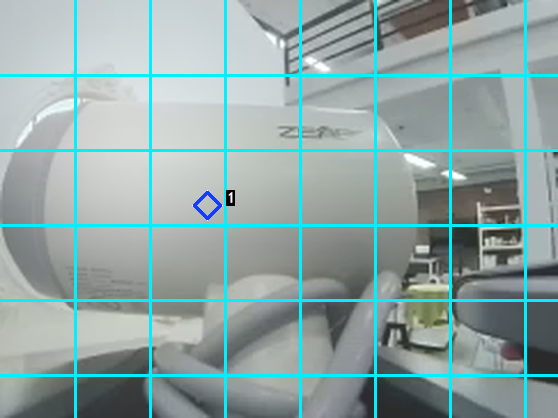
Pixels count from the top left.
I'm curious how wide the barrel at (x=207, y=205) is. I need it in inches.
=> Best guess: 2.4 inches.
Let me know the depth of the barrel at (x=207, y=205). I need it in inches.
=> The barrel at (x=207, y=205) sits about 3.8 inches away.
